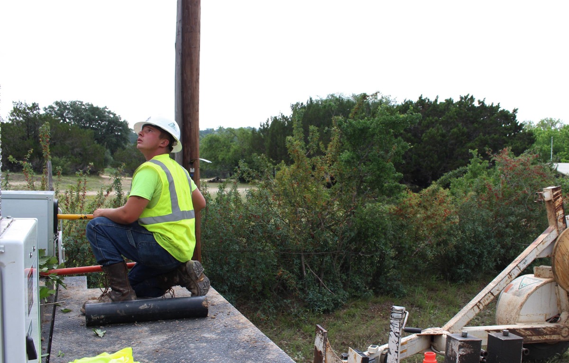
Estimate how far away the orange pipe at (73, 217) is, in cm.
462.9
